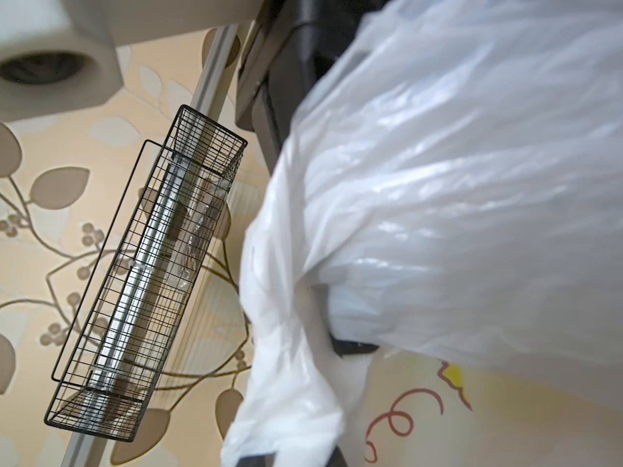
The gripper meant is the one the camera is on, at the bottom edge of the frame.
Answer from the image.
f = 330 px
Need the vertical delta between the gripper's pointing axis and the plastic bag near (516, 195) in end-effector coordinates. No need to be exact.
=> Up 7 cm
